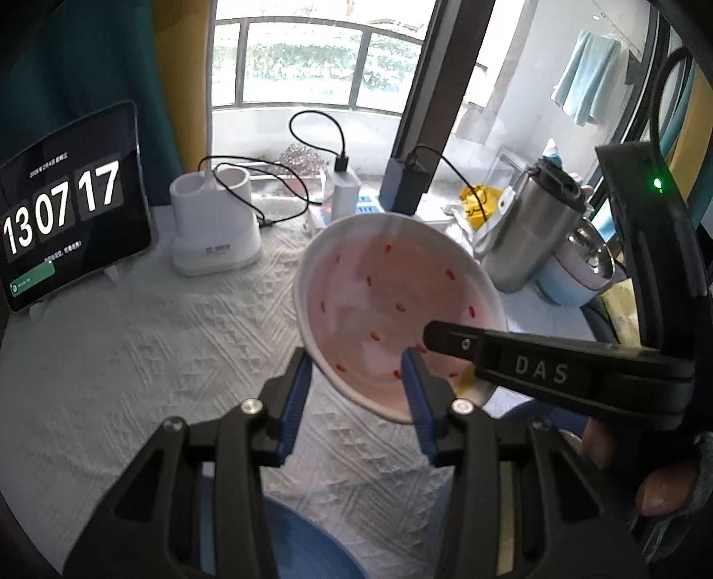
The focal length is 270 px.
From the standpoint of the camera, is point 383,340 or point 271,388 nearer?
point 271,388

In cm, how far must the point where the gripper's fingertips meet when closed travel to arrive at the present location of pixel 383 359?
3.6

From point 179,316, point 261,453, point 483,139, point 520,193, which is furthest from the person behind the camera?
point 483,139

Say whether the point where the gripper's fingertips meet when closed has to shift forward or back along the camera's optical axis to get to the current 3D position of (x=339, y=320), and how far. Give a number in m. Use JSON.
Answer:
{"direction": "forward", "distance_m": 0.032}

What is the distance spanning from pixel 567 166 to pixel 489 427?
2.45 m

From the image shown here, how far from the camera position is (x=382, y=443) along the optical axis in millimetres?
184

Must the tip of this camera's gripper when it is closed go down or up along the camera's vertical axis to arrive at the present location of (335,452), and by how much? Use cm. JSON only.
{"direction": "down", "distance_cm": 8.6}

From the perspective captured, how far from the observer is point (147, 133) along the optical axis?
0.19m

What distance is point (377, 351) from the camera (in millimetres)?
163

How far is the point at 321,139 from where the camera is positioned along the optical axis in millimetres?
1530

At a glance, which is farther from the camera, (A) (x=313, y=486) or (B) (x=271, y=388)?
(A) (x=313, y=486)

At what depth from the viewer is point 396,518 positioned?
0.477 ft

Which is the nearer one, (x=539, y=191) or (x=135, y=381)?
(x=135, y=381)

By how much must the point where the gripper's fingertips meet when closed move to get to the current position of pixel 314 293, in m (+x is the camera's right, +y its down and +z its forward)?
(-0.020, -0.032, 0.008)

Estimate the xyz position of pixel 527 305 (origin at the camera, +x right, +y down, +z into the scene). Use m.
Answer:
(0.229, 0.024, 0.311)

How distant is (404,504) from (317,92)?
1.97 meters

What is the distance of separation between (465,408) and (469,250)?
1.061 ft

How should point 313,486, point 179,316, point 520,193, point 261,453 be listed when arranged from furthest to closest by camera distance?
point 520,193 > point 179,316 > point 313,486 > point 261,453

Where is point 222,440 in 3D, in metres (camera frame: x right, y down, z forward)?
(-0.036, 0.042, 0.060)

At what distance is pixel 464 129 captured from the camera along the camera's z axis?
1734 mm

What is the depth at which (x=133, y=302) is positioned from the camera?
8.08 inches

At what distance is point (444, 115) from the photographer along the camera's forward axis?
375 mm

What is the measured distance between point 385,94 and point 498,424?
2048 mm

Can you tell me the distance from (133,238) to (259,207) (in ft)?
0.54

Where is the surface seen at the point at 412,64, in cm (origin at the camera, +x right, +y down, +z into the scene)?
(40.1, -154.1, 139.5)

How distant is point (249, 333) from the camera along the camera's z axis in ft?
0.73

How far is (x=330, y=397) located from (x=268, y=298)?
11.0 centimetres
